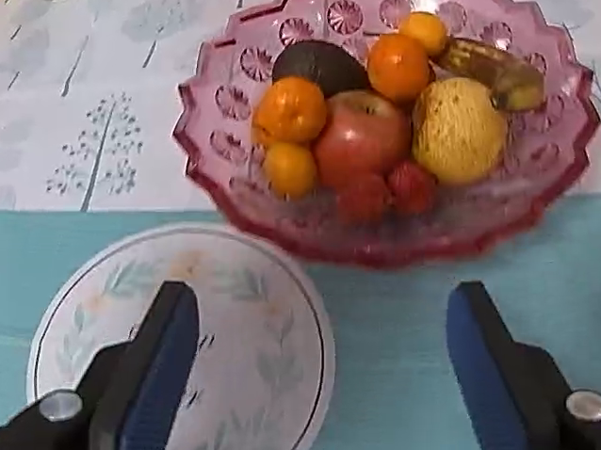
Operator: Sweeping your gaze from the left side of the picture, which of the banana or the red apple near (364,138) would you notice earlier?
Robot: The red apple
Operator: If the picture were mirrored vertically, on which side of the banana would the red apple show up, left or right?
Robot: Left
